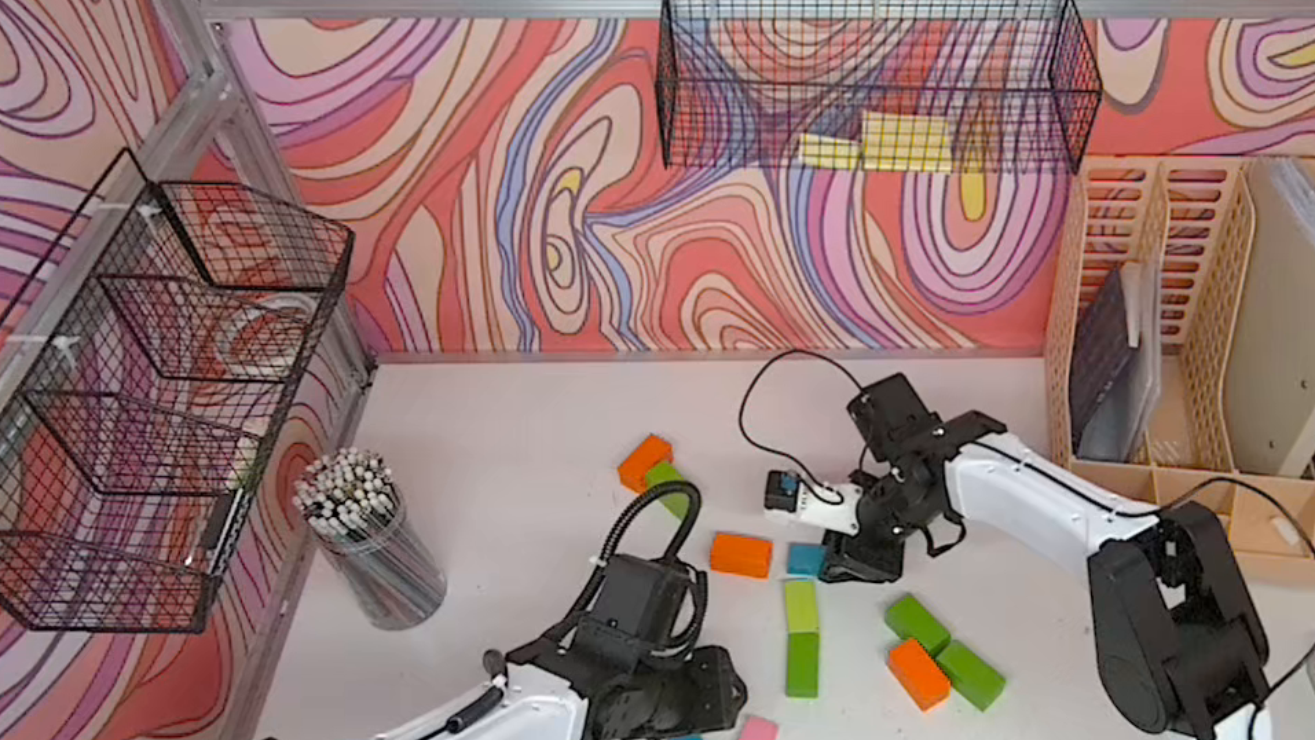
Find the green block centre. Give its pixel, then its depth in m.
(801, 654), 0.973 m
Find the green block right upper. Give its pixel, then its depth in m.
(908, 616), 0.988 m
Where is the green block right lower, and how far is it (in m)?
(977, 681), 0.954 m
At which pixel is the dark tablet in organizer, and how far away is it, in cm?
(1114, 395), 105.5 cm
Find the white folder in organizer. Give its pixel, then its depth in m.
(1311, 345), 0.883 m
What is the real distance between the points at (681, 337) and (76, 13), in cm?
65.6
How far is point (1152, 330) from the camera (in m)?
0.979
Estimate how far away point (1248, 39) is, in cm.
98.0
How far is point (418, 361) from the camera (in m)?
1.250
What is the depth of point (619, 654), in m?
0.713
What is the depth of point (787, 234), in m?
1.145
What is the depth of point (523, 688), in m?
0.619
